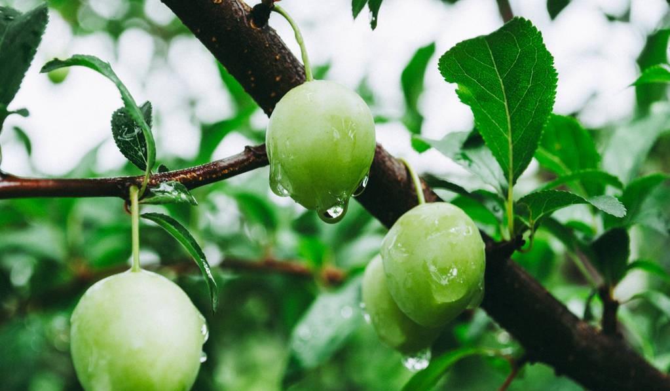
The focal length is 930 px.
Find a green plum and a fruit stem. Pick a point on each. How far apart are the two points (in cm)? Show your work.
Green plum: at (320, 146), depth ≈ 25.4 cm
Fruit stem: at (135, 227), depth ≈ 24.7 cm
Gap across the image ≈ 5.4 cm
Depth gap = 25.4 - 24.7 = 0.7 cm
Straight-line distance = sqrt(gap across the image^2 + depth gap^2) = sqrt(5.4^2 + 0.7^2) = 5.4 cm
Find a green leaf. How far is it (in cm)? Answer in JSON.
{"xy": [505, 90], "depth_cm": 27.8}
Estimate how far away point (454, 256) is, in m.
0.264
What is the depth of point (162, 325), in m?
0.238
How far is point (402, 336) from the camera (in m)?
0.305
